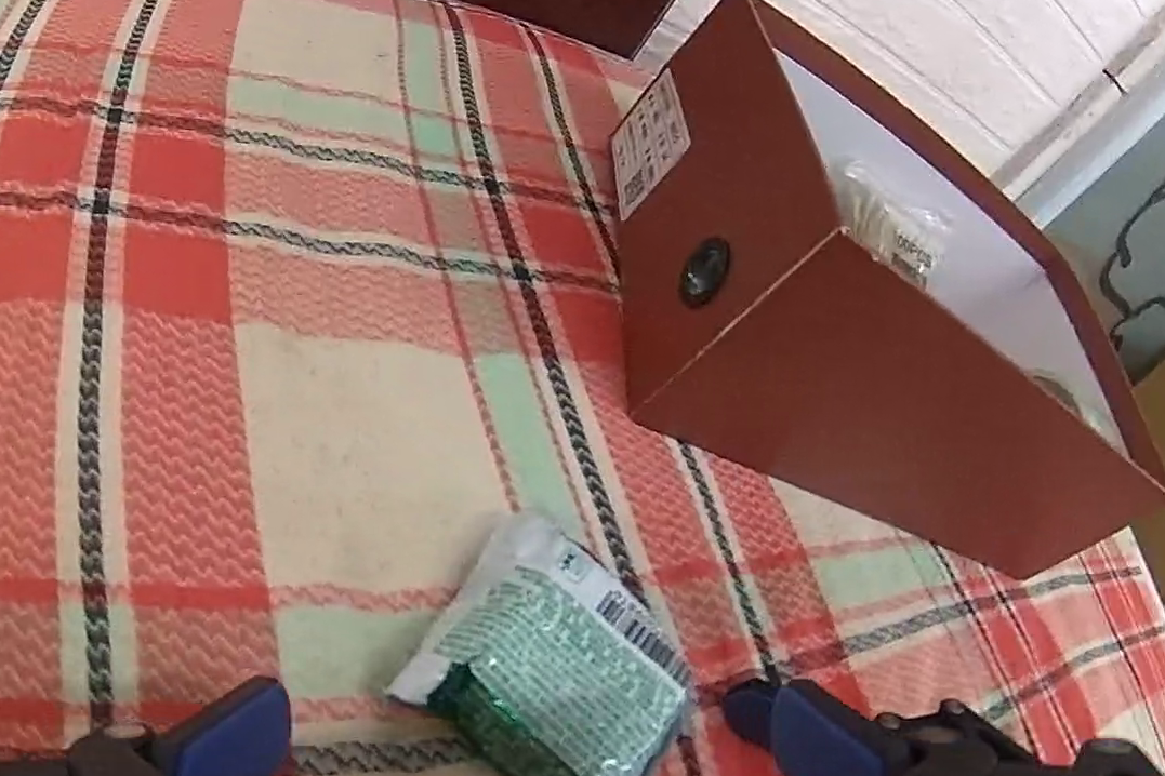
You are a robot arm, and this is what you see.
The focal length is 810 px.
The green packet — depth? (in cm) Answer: 17.3 centimetres
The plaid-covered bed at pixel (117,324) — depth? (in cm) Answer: 18.9 centimetres
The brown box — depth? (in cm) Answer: 23.1 centimetres
